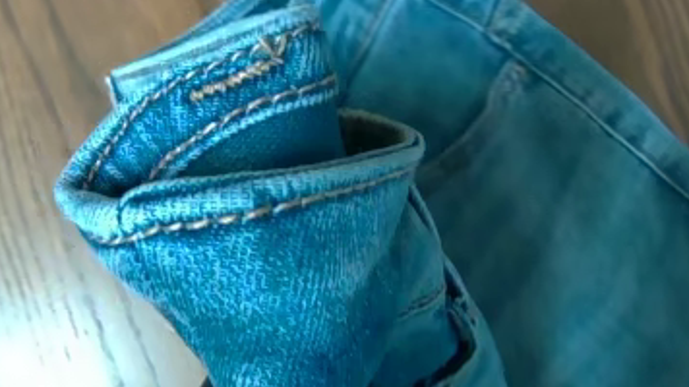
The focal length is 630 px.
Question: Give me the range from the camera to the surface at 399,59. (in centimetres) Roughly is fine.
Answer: About 28 centimetres.

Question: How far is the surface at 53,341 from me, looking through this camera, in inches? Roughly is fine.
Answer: Maybe 10 inches.

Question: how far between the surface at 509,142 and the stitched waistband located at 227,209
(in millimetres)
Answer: About 235 millimetres.

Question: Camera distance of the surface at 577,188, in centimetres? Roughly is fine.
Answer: 29 centimetres or so.

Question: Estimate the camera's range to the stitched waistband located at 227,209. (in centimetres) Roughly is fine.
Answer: About 7 centimetres from the camera.

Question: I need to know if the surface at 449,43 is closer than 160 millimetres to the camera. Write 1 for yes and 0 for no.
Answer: 0

